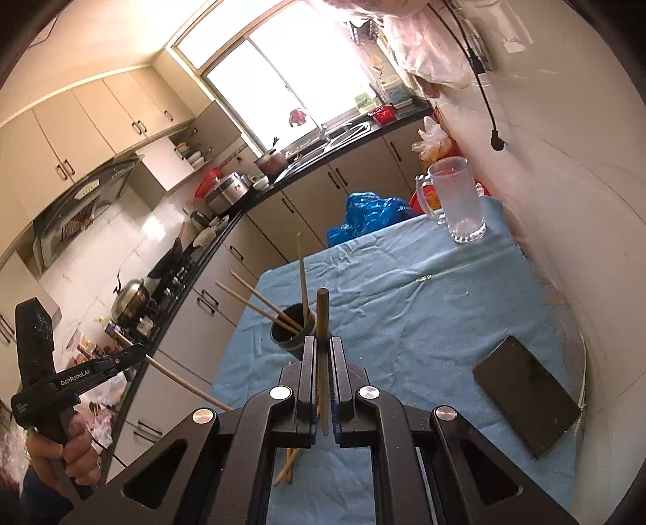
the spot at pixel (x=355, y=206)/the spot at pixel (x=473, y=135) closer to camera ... spot at pixel (x=473, y=135)
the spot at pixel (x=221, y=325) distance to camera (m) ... 1.305
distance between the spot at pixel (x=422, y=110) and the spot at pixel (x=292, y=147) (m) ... 1.222
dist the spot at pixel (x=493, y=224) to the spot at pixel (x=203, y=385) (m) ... 1.329
